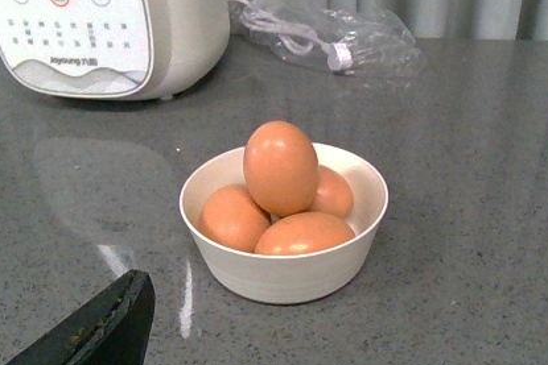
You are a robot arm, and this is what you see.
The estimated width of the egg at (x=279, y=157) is 4.1 cm.
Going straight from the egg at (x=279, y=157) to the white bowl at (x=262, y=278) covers 6.5 cm.
